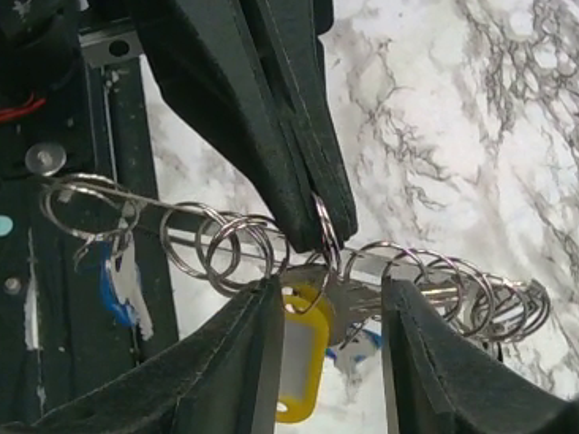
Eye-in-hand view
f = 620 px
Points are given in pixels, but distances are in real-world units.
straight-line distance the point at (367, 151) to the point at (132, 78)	210 millimeters
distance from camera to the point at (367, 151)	509 millimeters
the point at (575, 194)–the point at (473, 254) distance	107 millimeters
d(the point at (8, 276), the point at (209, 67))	374 millimeters
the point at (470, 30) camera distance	562 millimeters
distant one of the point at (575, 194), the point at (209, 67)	the point at (575, 194)
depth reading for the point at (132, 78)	542 millimeters
